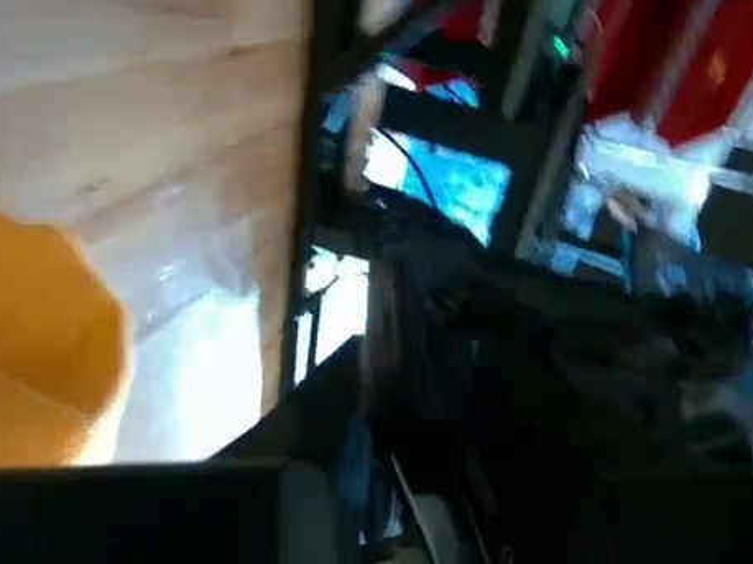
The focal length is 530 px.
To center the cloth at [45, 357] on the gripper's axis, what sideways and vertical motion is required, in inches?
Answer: It's 6.0 in to the left and 2.2 in down.
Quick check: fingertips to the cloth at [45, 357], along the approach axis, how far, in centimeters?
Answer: It's 9.6 cm.
